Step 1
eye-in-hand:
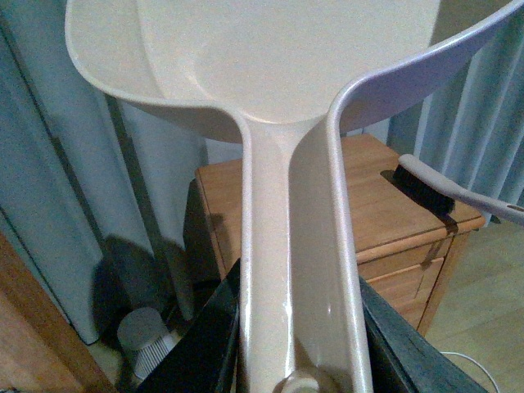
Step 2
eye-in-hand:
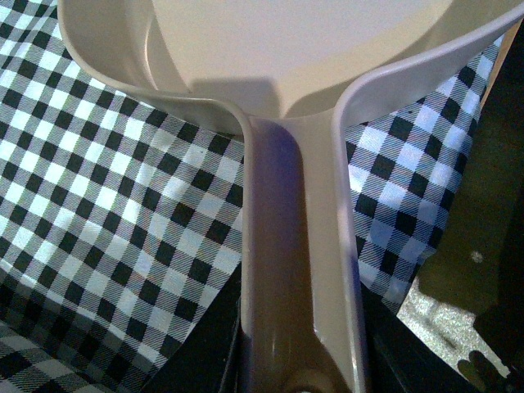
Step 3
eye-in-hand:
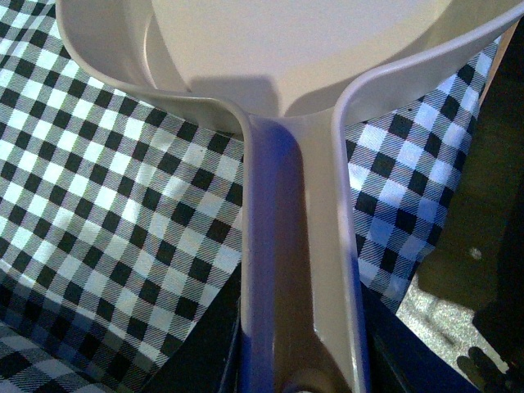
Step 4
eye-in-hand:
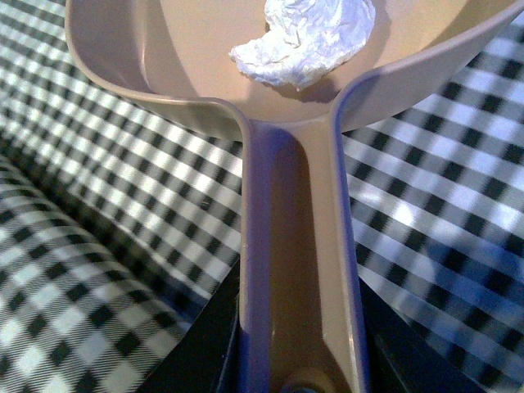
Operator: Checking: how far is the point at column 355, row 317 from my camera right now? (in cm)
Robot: About 7.2 cm from the camera.
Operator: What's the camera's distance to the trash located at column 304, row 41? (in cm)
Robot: Roughly 17.1 cm.
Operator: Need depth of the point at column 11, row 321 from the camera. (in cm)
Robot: The camera is 15.4 cm from the point at column 11, row 321.
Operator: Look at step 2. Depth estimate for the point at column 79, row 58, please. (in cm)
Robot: Estimated at 13.8 cm.
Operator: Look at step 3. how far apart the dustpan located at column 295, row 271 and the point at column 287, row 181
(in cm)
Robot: Straight line: 2.9 cm.
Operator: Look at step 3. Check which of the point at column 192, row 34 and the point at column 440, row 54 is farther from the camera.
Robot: That would be the point at column 192, row 34.
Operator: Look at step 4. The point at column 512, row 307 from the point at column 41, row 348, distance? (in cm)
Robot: Roughly 21.7 cm in a straight line.
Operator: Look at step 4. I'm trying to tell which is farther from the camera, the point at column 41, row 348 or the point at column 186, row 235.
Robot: The point at column 186, row 235 is more distant.
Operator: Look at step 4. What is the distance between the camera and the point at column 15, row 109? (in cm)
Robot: That's 30.7 cm.
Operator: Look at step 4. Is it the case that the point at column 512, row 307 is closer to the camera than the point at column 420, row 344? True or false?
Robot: false
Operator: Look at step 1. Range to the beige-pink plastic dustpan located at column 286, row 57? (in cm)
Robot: About 18.9 cm from the camera.
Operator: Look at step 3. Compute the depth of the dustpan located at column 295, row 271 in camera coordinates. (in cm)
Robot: Its depth is about 9.3 cm.
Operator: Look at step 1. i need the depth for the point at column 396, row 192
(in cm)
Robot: The point at column 396, row 192 sits about 67.7 cm away.
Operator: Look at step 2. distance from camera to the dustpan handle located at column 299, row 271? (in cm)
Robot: The dustpan handle located at column 299, row 271 sits about 9.2 cm away.
